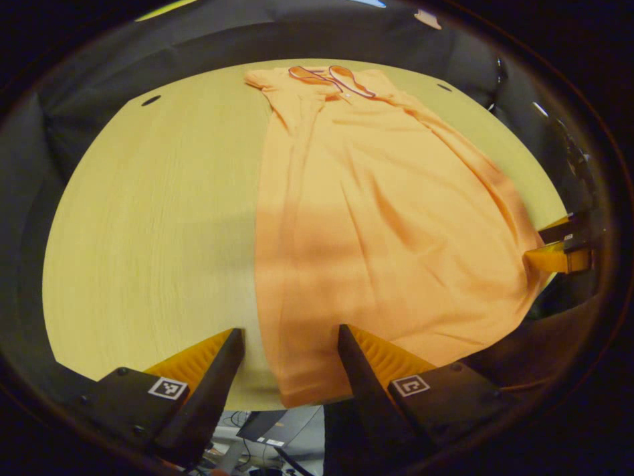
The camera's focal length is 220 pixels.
Along the camera's viewing axis, point [132, 220] is 17.2 centimetres out.
Depth comparison of point [375, 387] and point [400, 297]: the farther is point [400, 297].
The depth of point [305, 179] is 19.7 centimetres.
